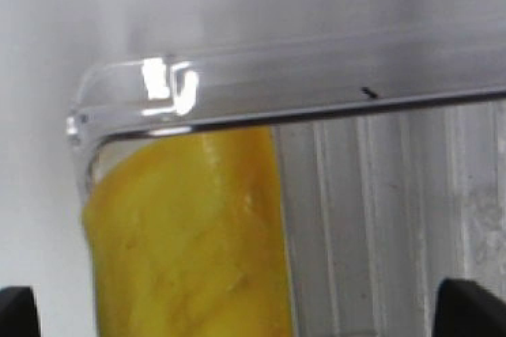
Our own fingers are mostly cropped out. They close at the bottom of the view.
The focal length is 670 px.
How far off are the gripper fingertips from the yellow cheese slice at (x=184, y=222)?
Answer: 1.7in
